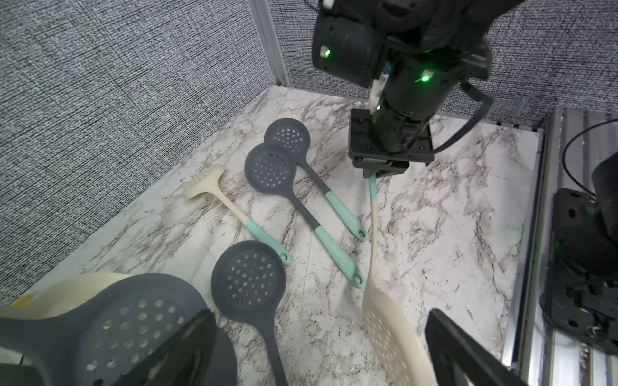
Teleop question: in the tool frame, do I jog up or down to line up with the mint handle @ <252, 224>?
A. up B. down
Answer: B
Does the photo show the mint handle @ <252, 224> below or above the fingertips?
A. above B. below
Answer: A
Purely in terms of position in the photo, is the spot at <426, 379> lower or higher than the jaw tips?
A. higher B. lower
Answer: B
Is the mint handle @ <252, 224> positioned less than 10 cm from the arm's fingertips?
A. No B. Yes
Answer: A
